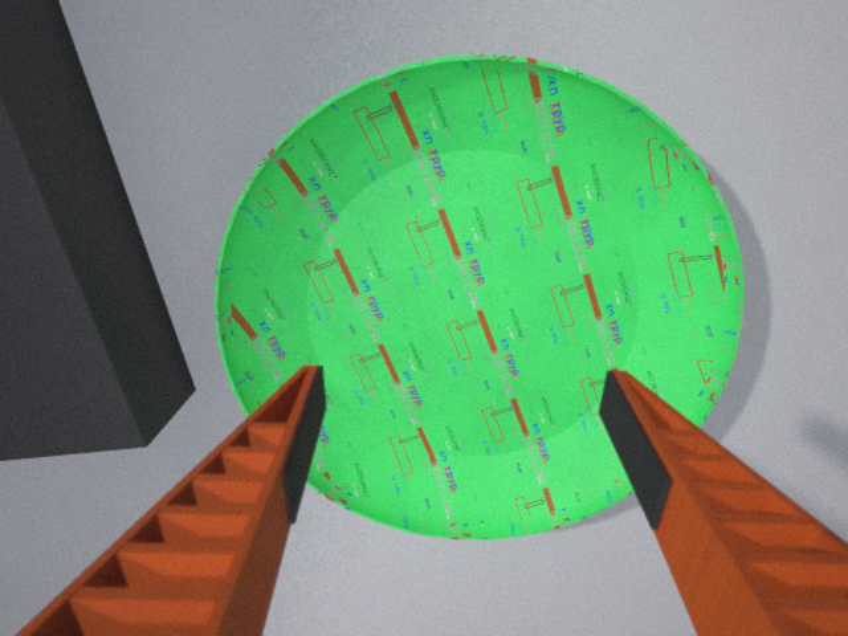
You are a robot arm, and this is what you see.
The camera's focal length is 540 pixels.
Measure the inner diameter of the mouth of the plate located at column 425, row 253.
22 cm
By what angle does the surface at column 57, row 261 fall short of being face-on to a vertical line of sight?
0°
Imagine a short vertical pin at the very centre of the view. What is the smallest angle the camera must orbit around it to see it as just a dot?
23°
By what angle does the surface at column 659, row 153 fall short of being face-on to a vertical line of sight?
41°
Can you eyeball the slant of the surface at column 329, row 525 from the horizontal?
0°
